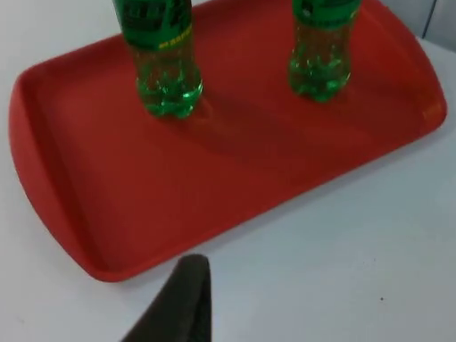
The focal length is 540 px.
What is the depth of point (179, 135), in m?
0.507
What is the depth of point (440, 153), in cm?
48.6
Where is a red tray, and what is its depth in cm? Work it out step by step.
Pixel: (130, 187)
Edges: (28, 197), (397, 19)
Apparent span = sqrt((397 - 28)^2 + (197 - 19)^2) = 410 px
True span ≈ 37.8 cm
Distance from the camera = focal length * true span / apparent span = 540 * 37.8 / 410 = 49.8 cm
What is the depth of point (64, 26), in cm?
60.5
